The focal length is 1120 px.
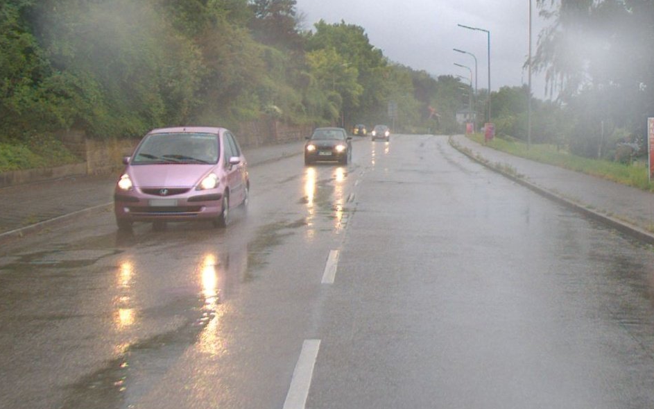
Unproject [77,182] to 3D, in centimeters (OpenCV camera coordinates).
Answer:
(-626, -54, 2884)

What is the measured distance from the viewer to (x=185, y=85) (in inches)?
1576

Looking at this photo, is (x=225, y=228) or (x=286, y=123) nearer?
(x=225, y=228)

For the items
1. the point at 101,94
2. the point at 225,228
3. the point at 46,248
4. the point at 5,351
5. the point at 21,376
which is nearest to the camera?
the point at 21,376

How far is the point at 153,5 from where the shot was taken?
152 feet

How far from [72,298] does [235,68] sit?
36980 mm

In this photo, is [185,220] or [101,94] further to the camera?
[101,94]

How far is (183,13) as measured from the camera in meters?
47.0

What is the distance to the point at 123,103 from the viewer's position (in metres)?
33.5

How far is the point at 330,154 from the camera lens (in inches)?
1767

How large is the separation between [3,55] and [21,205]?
7490 mm

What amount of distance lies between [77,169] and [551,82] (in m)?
49.8

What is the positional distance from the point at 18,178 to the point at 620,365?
20.5 meters

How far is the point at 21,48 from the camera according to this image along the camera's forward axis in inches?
1097

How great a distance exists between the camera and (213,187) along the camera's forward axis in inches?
698

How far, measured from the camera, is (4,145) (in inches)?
1099

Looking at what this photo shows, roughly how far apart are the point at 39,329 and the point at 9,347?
0.72 metres

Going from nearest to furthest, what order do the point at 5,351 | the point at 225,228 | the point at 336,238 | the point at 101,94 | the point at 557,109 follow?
1. the point at 5,351
2. the point at 336,238
3. the point at 225,228
4. the point at 101,94
5. the point at 557,109

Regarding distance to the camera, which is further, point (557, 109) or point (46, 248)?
point (557, 109)

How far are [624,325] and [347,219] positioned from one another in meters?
10.2

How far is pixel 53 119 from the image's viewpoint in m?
28.9

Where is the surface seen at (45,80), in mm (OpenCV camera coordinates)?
(-7294, -3074, 29699)

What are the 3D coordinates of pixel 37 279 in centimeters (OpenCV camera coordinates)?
(-300, 73, 1204)
